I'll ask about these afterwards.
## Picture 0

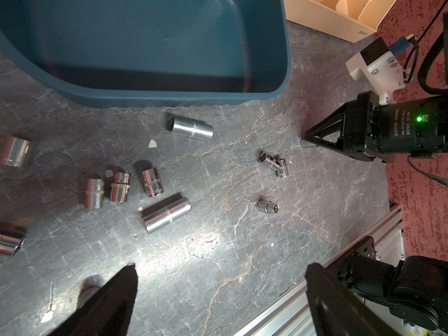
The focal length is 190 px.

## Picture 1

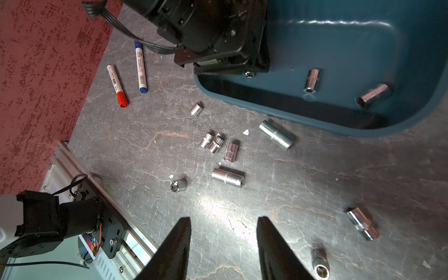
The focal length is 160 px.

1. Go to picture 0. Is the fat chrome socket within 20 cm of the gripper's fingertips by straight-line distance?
Yep.
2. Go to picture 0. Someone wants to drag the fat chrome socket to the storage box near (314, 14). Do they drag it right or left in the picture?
right
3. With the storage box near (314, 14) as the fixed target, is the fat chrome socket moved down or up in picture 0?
up
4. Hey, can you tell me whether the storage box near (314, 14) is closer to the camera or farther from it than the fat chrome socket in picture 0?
farther
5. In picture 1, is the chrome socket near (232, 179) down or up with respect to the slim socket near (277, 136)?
down
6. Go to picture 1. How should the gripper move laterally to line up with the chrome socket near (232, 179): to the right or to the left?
right
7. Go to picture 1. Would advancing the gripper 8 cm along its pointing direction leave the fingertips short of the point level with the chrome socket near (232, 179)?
Yep.
